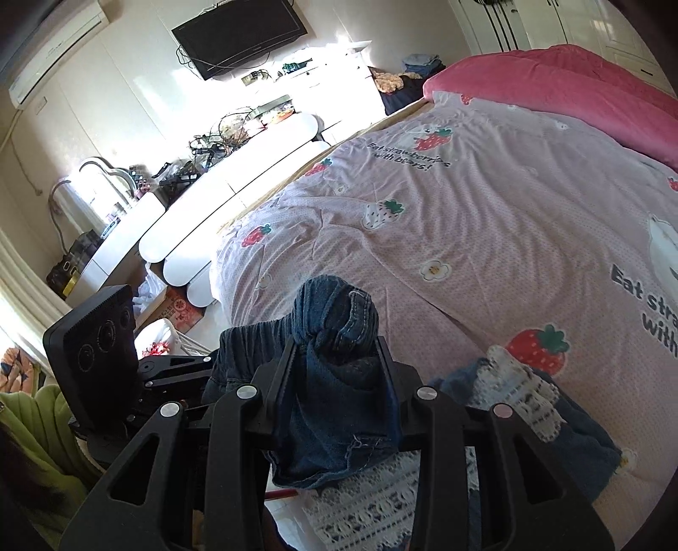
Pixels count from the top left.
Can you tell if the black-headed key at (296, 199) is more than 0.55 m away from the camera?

This photo doesn't show any black-headed key.

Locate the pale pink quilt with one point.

(487, 221)

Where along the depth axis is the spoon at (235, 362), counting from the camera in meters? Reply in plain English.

This photo doesn't show any spoon.

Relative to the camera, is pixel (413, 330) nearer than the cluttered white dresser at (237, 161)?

Yes

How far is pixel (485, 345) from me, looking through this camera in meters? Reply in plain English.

It's about 0.208 m away.

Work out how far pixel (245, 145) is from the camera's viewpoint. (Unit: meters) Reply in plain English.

Maybe 1.209 m.

